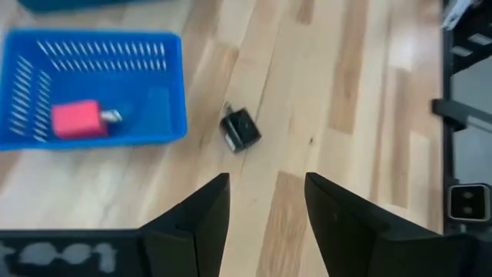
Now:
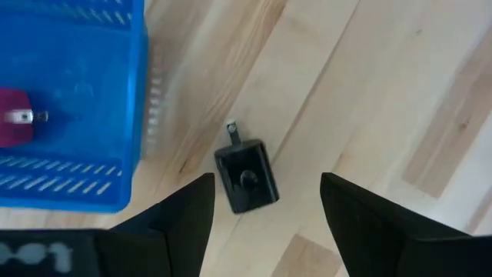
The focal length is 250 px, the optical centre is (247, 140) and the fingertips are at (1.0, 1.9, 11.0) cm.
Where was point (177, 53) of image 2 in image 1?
[188, 81]
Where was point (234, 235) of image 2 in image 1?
[242, 175]
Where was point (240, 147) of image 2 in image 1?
[234, 111]
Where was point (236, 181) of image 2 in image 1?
[236, 127]
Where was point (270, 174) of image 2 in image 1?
[254, 123]
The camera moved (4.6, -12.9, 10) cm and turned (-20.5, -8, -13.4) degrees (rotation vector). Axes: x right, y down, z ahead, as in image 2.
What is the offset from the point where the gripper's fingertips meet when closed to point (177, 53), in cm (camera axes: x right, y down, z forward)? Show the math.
In image 1: (188, 81)
Lens distortion: small
Corrected for the turn = (188, 81) rotated by (20.5, 8, 13.4) degrees = (246, -35)
Shift in y = -35 - 53 = -88 px
Pixels from centre = -35 - 140 = -175 px
Depth = (focal length * move down - pixels from centre * move ahead) / shift = (250 * (-12.9) - (-175) * 10) / (-88) = (-3225 - (-1750)) / (-88) = -1475 / (-88) = 16.8 cm
Right of the camera = (x - centre x) * depth / focal length = (177 - 247) * 16.8 / 250 = -4.7 cm
Down from the camera = (y - centre y) * depth / focal length = (53 - 140) * 16.8 / 250 = -5.8 cm
From the fingertips = (right, down, depth) - fingertips = (-4.7, -5.8, 16.8) - (1.0, 1.9, 11.0) = (-5.7, -7.7, 5.8) cm
Between the fingers? no
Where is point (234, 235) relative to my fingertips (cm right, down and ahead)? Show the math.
In image 1: (242, 175)
Lens distortion: small
Corrected for the turn = (242, 175) rotated by (20.5, 8, 13.4) degrees = (280, 87)
Shift in y = 87 - 235 = -148 px
Pixels from centre = 87 - 140 = -53 px
Depth = (focal length * move down - pixels from centre * move ahead) / shift = (250 * (-12.9) - (-53) * 10) / (-148) = (-3225 - (-530)) / (-148) = -2695 / (-148) = 18.2 cm
Right of the camera = (x - centre x) * depth / focal length = (234 - 247) * 18.2 / 250 = -0.9 cm
Down from the camera = (y - centre y) * depth / focal length = (235 - 140) * 18.2 / 250 = 6.9 cm
From the fingertips = (right, down, depth) - fingertips = (-0.9, 6.9, 18.2) - (1.0, 1.9, 11.0) = (-1.9, 5.0, 7.2) cm
Between the fingers? no
